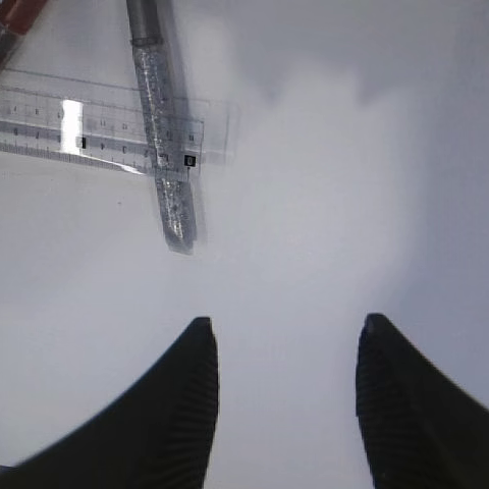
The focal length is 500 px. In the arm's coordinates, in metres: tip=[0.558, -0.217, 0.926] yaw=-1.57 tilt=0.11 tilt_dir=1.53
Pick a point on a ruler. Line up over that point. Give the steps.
Ruler: at (18, 119)
Going straight down, the gripper lands at: (309, 168)
Error right in the image ≈ -0.135 m
Error up in the image ≈ 0.021 m
Image right, in the arm's axes = (cos(yaw), sin(yaw)) = (cos(-1.57), sin(-1.57)) = (0.001, -1.000)
Image up, in the arm's axes = (-sin(yaw), cos(yaw)) = (1.000, 0.001)
Move = error right × image right + error up × image up = -0.135 × (0.001, -1.000) + 0.021 × (1.000, 0.001) = (0.021, 0.135) m
Goal = tip + move = (0.558, -0.217) + (0.021, 0.135) = (0.579, -0.082) m
Length of the move = √(0.021² + 0.135²) = 0.137 m
Lined up before moving (within 0.02 m)? 0.137 ≥ 0.02, so no
